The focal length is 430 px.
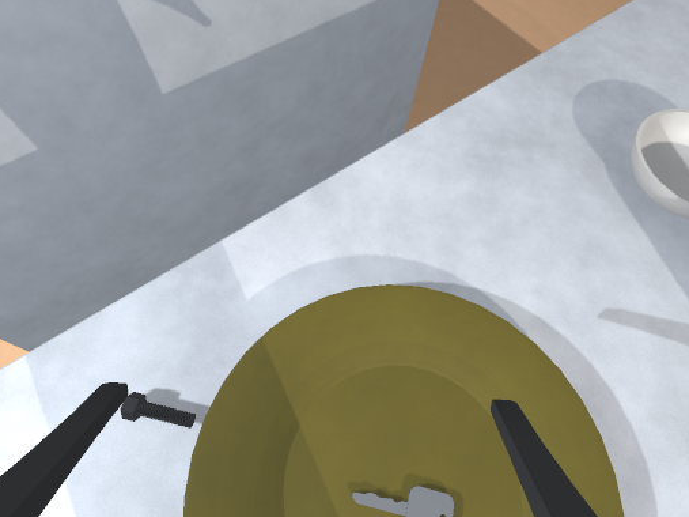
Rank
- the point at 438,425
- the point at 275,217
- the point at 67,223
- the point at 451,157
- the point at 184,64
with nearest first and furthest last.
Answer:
the point at 438,425 → the point at 275,217 → the point at 451,157 → the point at 184,64 → the point at 67,223

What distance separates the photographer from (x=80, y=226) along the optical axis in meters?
0.642

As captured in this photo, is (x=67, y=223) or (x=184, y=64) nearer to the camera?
(x=184, y=64)

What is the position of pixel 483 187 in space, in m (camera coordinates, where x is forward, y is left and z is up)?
(0.324, -0.103, 0.053)

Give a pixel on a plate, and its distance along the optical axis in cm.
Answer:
(387,414), 24.3 cm

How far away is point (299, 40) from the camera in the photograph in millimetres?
640

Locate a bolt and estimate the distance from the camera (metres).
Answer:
(154, 411), 0.231 metres

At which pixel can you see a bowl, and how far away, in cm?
(665, 159), 34.2 cm

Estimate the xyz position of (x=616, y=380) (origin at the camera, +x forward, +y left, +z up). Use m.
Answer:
(0.264, -0.165, -0.074)

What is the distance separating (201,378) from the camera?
0.249 meters

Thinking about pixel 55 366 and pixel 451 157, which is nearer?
pixel 55 366

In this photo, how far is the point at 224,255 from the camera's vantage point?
0.936ft

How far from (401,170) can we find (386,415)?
175 mm

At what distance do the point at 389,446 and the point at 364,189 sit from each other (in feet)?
0.565

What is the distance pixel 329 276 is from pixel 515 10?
2150mm

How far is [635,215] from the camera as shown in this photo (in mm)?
321

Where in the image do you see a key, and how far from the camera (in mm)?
(415, 505), 221 mm

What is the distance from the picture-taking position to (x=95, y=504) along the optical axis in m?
0.219

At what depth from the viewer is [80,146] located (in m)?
0.544

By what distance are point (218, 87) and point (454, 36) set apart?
1.553 meters

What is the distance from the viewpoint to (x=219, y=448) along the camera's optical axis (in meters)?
0.222
